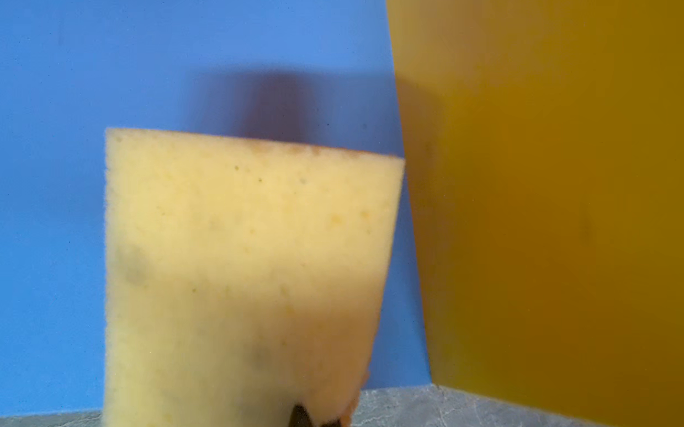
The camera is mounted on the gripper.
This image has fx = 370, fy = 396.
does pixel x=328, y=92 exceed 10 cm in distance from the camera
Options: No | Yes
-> Yes
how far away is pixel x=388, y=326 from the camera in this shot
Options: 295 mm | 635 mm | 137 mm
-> 137 mm
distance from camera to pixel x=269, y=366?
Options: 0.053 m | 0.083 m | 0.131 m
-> 0.083 m
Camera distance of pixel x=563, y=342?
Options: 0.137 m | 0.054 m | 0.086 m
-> 0.086 m
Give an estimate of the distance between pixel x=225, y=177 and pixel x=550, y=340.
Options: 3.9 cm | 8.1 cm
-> 8.1 cm
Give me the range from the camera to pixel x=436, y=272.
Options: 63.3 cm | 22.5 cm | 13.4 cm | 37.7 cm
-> 13.4 cm
